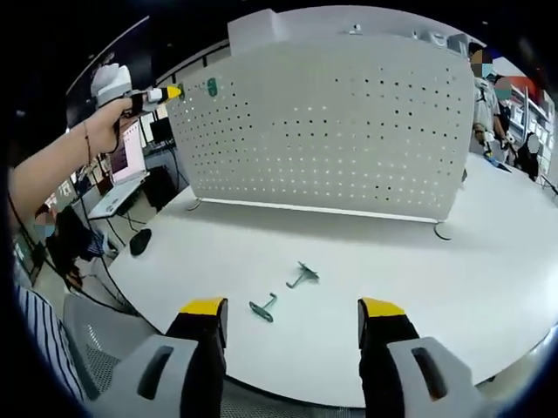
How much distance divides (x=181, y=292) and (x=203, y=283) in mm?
51

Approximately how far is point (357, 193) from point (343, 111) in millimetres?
170

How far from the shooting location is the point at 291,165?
1.236 ft

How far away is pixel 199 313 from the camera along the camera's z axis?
79 millimetres

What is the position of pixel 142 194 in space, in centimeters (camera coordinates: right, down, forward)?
(-270.8, -35.1, 257.1)

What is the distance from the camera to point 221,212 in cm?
48.0

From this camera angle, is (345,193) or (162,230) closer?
(345,193)

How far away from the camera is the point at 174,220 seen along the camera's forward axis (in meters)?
0.480

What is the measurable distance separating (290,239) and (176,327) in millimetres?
307

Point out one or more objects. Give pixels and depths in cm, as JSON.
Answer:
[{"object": "bench", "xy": [366, 287], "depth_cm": 25.4}]

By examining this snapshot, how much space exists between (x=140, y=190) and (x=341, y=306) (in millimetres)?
3772

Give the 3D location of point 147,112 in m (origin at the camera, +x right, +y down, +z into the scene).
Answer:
(-0.266, -0.189, 0.227)

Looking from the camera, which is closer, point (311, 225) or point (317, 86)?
point (317, 86)

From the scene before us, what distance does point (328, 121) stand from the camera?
29.6 cm

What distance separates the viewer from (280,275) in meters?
0.298

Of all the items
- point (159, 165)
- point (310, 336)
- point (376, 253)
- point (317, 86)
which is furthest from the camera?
point (159, 165)

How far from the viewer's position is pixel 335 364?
0.554 ft

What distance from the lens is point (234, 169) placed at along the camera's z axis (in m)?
0.429
